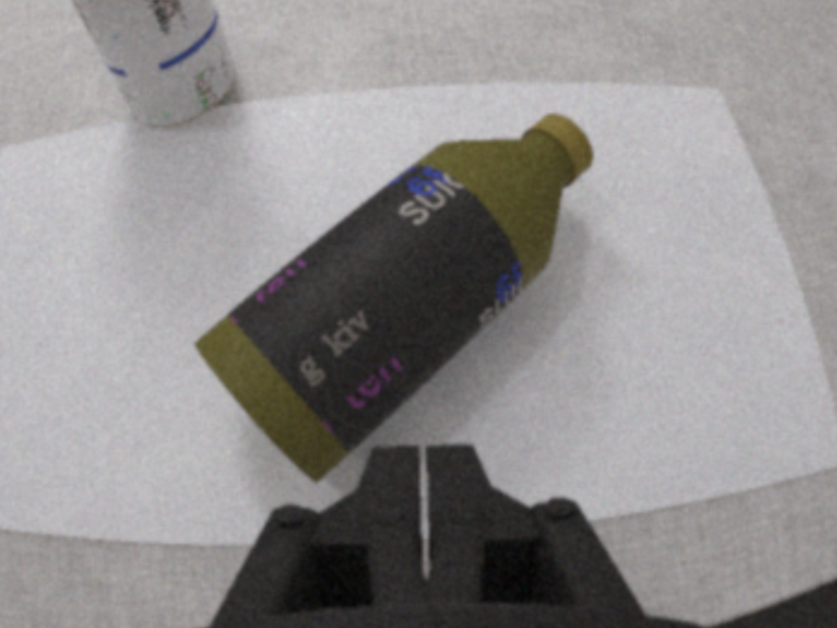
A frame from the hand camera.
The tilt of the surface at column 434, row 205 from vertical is 87 degrees.
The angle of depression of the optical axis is 67 degrees.
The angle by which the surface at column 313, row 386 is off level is 31 degrees.
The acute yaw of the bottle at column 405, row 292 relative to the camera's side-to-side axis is 44 degrees.
